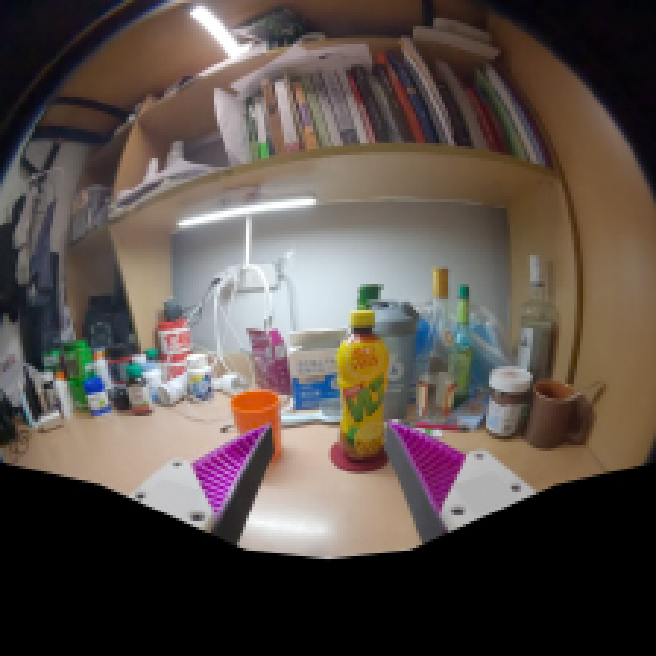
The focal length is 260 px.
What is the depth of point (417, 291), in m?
0.699
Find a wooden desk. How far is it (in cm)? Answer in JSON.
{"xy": [329, 505], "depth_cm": 25.2}
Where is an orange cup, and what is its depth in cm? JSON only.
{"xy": [259, 414], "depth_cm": 32.4}
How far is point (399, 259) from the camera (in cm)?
69.1
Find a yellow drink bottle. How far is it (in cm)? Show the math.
Position in the image: (361, 385)
Opposite edges: (341, 388), (385, 390)
Apparent span = sqrt((385 - 341)^2 + (390 - 388)^2) = 44 px
Real span ≈ 5.7 cm
Depth = focal length * real span / apparent span = 260 * 5.7 / 44 = 33.7 cm
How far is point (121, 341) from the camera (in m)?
0.614
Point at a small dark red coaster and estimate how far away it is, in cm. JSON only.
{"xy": [355, 467], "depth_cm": 32.2}
